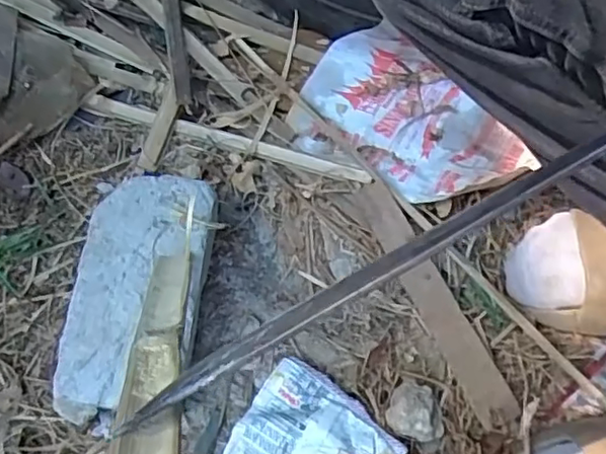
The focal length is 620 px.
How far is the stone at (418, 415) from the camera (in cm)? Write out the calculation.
Opposite edges: (414, 380), (414, 441)
Actual size: about 5.1 cm
Size in the image = 441 - 380 = 61 px
Distance from the camera = focal length * actual size / size in the image = 620 * 5.1 / 61 = 51.8 cm
